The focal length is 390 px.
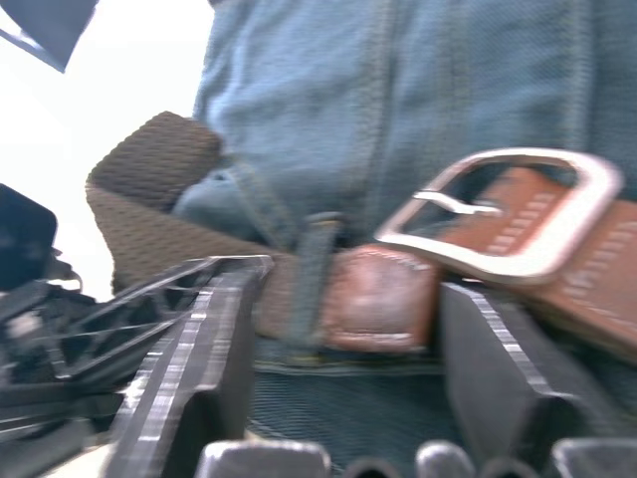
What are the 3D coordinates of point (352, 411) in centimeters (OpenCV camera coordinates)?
(1.0, 5.1, 11.6)

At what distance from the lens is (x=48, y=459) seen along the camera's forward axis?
0.377ft

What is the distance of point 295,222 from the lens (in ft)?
0.520

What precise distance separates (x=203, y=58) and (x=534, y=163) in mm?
266

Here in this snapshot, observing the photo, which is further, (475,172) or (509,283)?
(475,172)

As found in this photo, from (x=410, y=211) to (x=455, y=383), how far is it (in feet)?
0.176

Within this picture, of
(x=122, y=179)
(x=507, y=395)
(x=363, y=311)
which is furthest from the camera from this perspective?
(x=122, y=179)

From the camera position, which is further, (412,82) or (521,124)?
(412,82)

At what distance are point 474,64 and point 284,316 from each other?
108mm

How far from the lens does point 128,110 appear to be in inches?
14.82

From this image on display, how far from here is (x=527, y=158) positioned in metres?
0.107

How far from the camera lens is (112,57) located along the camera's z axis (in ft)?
1.597

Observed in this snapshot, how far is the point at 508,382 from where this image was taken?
6.5cm

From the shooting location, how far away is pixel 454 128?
13.0 cm

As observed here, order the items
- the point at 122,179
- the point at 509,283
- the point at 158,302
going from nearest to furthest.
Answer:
1. the point at 509,283
2. the point at 158,302
3. the point at 122,179

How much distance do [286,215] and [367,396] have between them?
0.258 feet

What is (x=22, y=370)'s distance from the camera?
118 mm

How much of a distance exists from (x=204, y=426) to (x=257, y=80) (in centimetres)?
21.3

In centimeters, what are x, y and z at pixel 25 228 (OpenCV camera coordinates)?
(-11.3, -0.4, 14.9)

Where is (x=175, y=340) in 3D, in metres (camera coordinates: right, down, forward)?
(-0.025, 0.018, 0.068)

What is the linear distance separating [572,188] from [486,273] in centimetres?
3.4

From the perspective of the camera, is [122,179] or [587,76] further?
[122,179]

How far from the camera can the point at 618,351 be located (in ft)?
0.248
